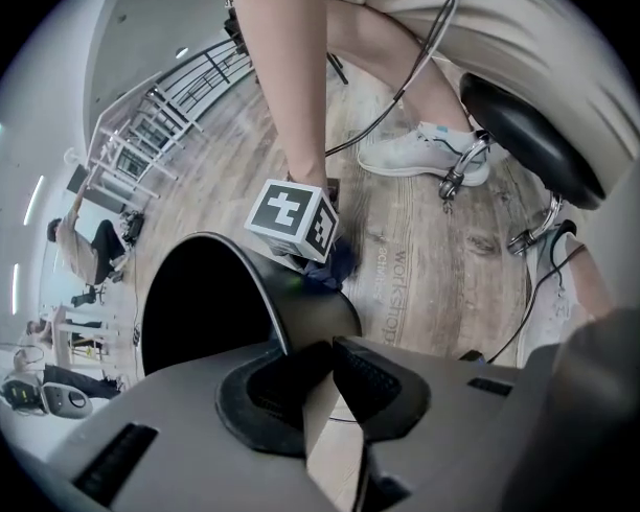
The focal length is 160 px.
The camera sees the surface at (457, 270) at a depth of 24.6 centimeters.
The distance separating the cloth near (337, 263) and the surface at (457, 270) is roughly 23.7 centimeters.
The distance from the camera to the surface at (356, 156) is 40.3 centimeters.
